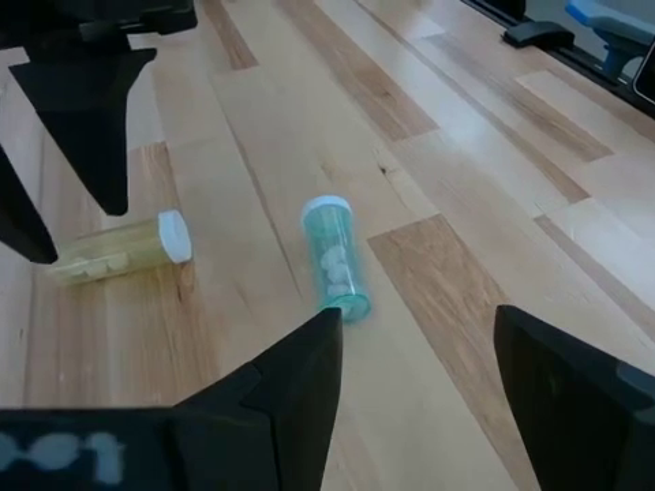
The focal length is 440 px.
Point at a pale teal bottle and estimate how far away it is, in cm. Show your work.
Pixel: (326, 216)
Edge pixels: (312, 264), (358, 254)
Size in the image = sqrt((358 - 312)^2 + (264 - 254)^2) = 47 px
Actual size: about 2.4 cm
Distance = focal length * actual size / size in the image = 440 * 2.4 / 47 = 22.5 cm
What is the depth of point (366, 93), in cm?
34.1
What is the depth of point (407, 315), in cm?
20.6
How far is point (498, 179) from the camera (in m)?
0.271
